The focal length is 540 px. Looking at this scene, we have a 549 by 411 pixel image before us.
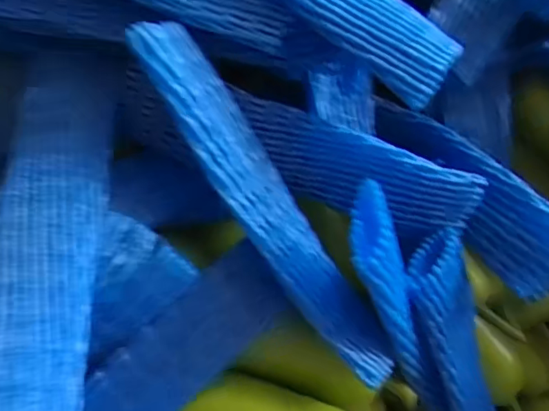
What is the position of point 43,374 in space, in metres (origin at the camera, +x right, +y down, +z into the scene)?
(-0.103, 0.076, 0.242)

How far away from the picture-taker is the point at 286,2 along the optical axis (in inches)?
12.32

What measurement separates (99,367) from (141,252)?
0.07 meters

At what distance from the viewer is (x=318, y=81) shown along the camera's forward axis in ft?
1.25

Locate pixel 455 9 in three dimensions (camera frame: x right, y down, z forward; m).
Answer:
(0.129, -0.139, 0.384)

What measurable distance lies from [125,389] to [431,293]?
0.606 feet

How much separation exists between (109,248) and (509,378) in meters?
0.38

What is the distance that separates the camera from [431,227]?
1.139 ft

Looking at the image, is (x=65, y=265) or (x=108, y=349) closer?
(x=65, y=265)

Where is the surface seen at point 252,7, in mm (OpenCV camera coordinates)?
(-13, -115, 314)

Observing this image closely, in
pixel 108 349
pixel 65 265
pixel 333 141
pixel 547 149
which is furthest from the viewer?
pixel 547 149

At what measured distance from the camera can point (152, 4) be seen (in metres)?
0.31

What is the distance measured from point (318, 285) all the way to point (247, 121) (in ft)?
0.36

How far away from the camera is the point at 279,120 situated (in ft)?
1.13

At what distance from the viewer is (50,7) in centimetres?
31.6

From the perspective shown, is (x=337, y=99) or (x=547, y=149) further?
(x=547, y=149)

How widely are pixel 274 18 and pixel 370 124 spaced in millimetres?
110

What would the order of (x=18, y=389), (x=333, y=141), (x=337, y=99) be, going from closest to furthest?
(x=18, y=389), (x=333, y=141), (x=337, y=99)

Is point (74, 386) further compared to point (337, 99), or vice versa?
point (337, 99)

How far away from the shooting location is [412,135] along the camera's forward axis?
1.272 ft

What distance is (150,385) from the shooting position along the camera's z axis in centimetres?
30.5

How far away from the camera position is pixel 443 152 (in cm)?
37.9

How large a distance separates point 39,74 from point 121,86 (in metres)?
0.05
